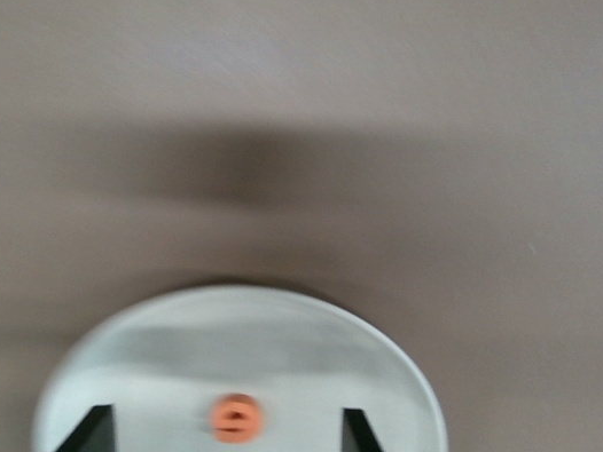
[request] What is the forward (approach-axis) distance from the jaw tips to the beige plate @ (132, 363)? Roughly is fine.
[reply] 5 centimetres.
[request] Measure the sideways offset of the beige plate @ (132, 363) from the jaws. Roughly is fine.
[reply] 5 centimetres left.
